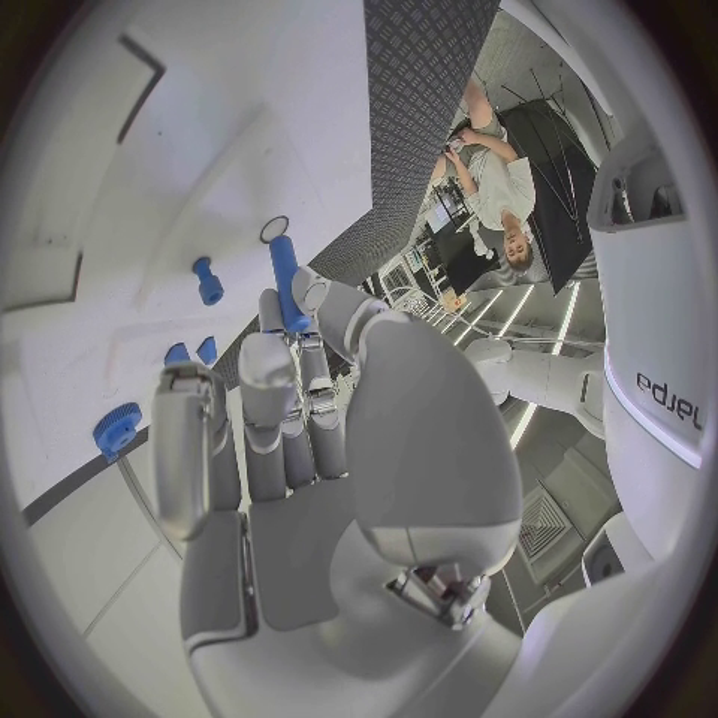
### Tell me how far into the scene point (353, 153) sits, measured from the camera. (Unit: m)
0.113 metres.

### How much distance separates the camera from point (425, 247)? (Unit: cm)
279.1 centimetres.

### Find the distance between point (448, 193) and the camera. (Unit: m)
2.080 metres.

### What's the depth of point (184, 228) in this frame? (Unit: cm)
6.8 centimetres.

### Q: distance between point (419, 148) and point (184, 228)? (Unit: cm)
20.2 centimetres.

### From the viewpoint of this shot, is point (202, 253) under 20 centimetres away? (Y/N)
Y.

